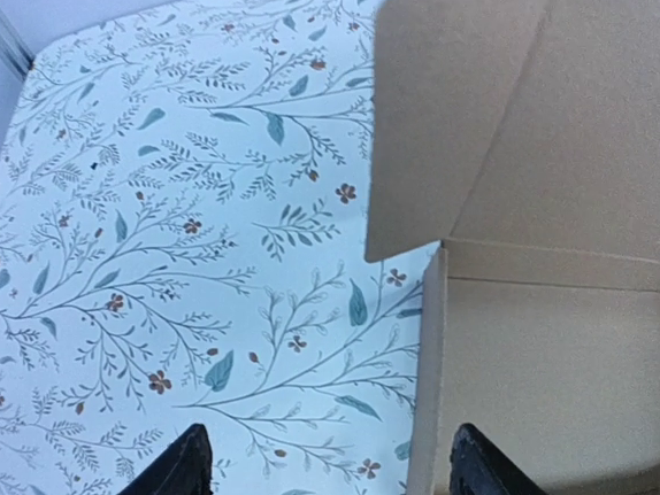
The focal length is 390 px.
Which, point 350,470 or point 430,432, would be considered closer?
point 430,432

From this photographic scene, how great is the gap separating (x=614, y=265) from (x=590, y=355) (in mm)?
76

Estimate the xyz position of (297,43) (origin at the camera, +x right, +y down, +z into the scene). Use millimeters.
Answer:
(-35, -217, 377)

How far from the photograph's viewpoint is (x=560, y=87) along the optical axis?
13.5 cm

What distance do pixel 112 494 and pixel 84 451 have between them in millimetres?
41

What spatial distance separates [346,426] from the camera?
0.829 feet

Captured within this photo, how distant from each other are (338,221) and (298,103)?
126mm

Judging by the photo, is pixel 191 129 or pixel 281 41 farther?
pixel 281 41

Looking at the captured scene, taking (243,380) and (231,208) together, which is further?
(231,208)

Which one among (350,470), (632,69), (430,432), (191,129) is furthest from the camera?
(191,129)

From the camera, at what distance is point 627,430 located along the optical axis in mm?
237

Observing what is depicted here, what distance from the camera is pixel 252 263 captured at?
29.5 cm

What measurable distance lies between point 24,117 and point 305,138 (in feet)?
1.188

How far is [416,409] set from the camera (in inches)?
9.71

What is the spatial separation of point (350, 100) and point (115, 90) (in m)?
0.260

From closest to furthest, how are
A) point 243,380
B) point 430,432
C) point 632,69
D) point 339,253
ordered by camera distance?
1. point 632,69
2. point 430,432
3. point 243,380
4. point 339,253

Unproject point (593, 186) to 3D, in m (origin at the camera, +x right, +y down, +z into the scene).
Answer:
(0.139, -0.032, 0.173)

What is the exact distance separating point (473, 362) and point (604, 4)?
0.784ft

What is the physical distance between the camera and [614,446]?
0.233 meters

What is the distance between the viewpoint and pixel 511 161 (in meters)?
0.167

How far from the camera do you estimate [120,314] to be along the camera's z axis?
0.283 meters

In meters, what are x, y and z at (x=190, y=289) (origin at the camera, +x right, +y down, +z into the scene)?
(-0.108, 0.033, 0.289)

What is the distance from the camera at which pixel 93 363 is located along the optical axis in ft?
0.881
